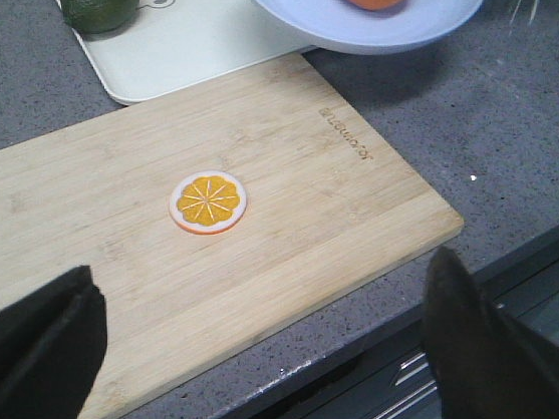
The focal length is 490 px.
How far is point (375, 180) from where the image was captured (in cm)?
38.2

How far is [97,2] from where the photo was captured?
18.73 inches

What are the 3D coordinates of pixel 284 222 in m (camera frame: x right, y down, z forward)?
(0.004, 0.009, 0.358)

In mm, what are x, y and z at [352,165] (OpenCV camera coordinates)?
(58, -35, 390)

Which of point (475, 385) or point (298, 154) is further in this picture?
point (298, 154)

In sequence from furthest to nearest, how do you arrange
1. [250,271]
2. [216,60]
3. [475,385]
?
[216,60], [250,271], [475,385]

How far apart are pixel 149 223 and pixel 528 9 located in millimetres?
482

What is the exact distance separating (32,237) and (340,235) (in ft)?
0.709

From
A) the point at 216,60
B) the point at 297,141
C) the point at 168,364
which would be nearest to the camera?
the point at 168,364

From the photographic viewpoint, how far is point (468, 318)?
8.8 cm

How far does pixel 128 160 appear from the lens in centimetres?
39.0

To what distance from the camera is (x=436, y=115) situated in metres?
0.447

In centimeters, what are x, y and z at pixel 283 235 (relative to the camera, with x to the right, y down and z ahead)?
(0.3, 1.8, 35.1)

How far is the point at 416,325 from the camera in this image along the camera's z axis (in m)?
0.442

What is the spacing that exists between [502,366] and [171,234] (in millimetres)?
292

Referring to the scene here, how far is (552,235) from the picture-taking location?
387mm

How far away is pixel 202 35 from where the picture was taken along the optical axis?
51.7cm

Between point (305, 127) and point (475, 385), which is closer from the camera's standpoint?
point (475, 385)

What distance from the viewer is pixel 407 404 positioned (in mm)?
740

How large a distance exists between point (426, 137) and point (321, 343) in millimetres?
212

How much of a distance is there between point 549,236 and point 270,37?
0.324 meters

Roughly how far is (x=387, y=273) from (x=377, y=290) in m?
0.016

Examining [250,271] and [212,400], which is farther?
[250,271]
